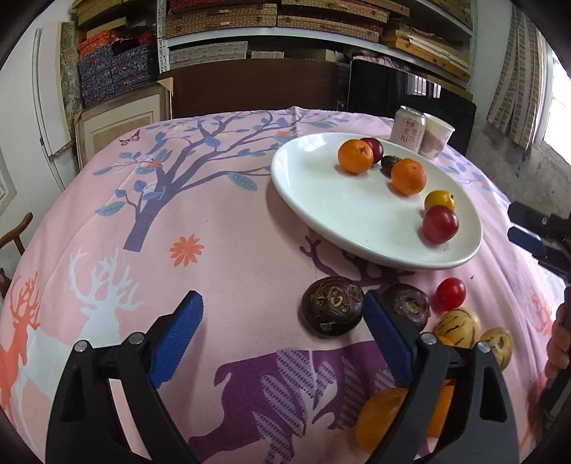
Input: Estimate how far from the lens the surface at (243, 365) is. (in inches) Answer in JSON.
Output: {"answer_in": 4.6}
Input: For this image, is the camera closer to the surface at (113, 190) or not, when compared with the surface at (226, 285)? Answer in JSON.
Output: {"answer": false}
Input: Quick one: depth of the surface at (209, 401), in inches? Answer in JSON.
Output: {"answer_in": 3.8}
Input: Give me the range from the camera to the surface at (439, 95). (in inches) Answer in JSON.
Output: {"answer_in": 32.7}
